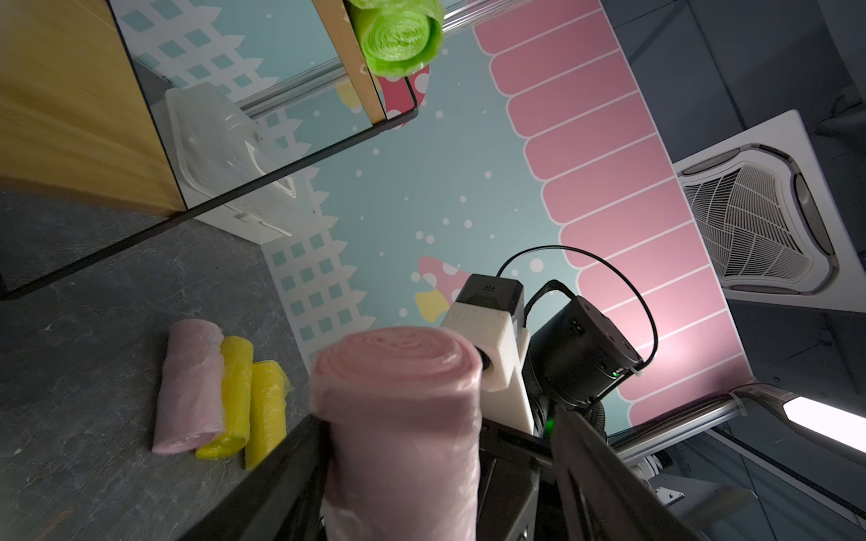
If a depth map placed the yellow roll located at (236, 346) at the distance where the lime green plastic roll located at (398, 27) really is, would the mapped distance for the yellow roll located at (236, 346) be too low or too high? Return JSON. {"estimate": "too low"}
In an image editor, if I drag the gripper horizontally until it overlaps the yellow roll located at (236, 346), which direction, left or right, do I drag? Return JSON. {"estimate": "left"}
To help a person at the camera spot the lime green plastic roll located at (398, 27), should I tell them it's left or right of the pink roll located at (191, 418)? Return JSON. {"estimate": "right"}
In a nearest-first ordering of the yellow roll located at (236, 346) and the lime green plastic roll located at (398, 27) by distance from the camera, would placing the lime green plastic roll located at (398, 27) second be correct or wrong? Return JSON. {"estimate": "wrong"}
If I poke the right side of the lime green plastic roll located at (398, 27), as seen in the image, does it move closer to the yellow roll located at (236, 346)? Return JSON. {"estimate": "yes"}
